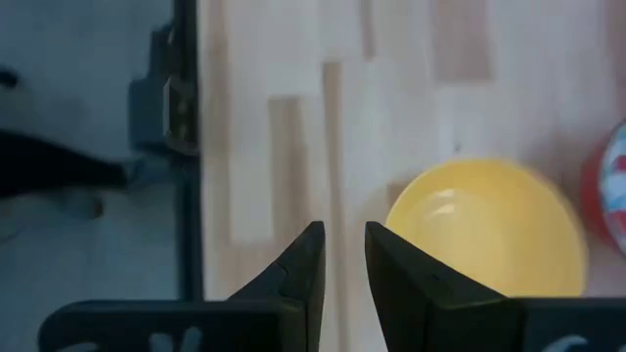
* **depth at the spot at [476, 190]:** 228 millimeters.
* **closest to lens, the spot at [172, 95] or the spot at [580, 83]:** The spot at [172, 95].
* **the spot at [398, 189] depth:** 238 millimeters.
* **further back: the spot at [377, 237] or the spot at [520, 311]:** The spot at [377, 237].
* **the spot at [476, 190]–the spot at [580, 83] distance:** 120 millimeters.
